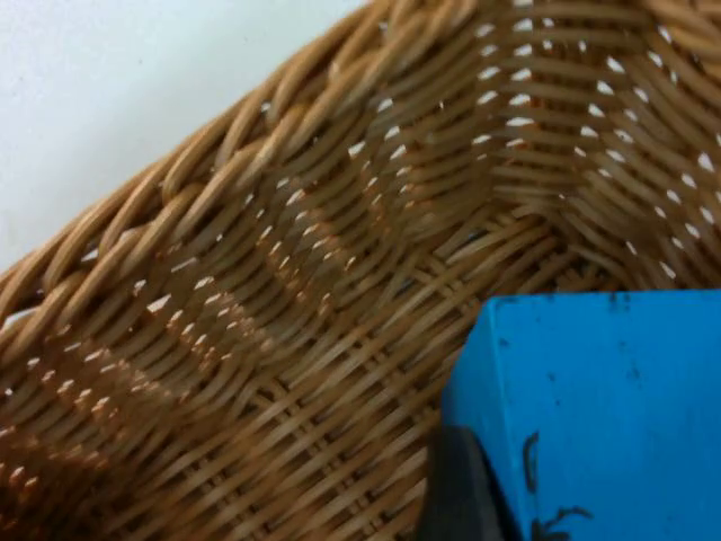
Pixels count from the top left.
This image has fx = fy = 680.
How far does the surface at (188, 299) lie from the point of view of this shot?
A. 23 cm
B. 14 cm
B. 14 cm
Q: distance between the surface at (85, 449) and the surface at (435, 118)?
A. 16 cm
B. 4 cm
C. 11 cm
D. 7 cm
C. 11 cm
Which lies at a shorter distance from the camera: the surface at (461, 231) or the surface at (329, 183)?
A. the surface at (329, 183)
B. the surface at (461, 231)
A. the surface at (329, 183)
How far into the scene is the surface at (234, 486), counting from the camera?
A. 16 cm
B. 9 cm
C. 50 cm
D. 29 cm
A. 16 cm
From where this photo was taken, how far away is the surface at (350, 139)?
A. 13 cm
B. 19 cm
A. 13 cm
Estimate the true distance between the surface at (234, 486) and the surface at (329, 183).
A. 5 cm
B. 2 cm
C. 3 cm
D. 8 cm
D. 8 cm
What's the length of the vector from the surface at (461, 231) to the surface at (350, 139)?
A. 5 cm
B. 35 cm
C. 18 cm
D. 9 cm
A. 5 cm
